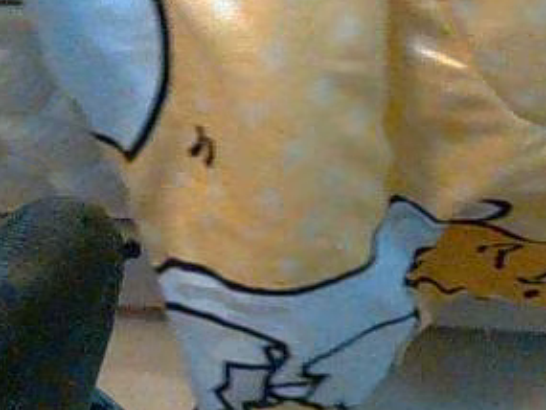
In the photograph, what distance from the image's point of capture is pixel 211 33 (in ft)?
0.985

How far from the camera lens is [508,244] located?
459mm

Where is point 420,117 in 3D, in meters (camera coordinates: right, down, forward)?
(0.063, -0.037, 0.330)

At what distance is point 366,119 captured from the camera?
1.013 ft

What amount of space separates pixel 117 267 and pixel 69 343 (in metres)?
0.020

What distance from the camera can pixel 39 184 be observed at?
0.522 meters

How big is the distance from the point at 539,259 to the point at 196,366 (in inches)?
8.46

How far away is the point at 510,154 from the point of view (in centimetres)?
34.2

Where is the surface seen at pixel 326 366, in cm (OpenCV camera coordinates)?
(2.9, 8.9, 43.0)

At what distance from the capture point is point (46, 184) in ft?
1.702

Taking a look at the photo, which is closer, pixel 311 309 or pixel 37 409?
pixel 37 409

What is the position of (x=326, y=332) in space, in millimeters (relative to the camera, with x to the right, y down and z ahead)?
(28, 67, 409)

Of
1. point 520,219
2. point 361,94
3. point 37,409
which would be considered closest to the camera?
point 37,409

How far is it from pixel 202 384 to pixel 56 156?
163 millimetres

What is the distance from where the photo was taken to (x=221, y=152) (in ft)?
1.114

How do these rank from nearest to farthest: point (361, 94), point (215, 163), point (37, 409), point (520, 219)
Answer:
1. point (37, 409)
2. point (361, 94)
3. point (215, 163)
4. point (520, 219)

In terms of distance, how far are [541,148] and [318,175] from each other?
10.0 cm

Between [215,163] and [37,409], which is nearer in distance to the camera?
[37,409]

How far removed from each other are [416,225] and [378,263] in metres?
0.030

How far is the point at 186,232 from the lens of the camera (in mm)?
383

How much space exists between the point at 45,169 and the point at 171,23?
8.74 inches

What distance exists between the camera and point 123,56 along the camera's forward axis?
0.332 m
